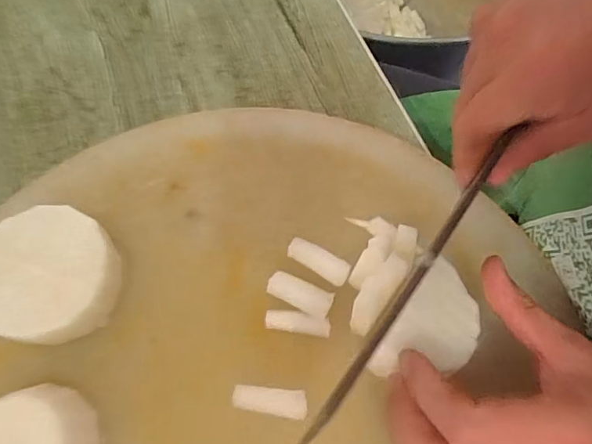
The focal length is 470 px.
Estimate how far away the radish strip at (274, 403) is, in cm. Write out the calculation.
Edge pixels: (231, 399), (307, 406)
True size ≈ 4.1 cm
Size in the image = √((307 - 231)² + (406 - 399)²) = 76 px
Distance from the camera = focal length · true size / size in the image = 470 · 4.1 / 76 = 25.4 cm
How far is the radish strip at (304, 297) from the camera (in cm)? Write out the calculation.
Edge pixels: (267, 280), (330, 308)
True size ≈ 4.1 cm
Size in the image = √((330 - 267)² + (308 - 280)²) = 69 px
Distance from the camera = focal length · true size / size in the image = 470 · 4.1 / 69 = 27.9 cm
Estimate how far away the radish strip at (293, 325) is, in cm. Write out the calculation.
Edge pixels: (264, 317), (330, 328)
True size ≈ 3.9 cm
Size in the image = √((330 - 264)² + (328 - 317)²) = 67 px
Distance from the camera = focal length · true size / size in the image = 470 · 3.9 / 67 = 27.4 cm
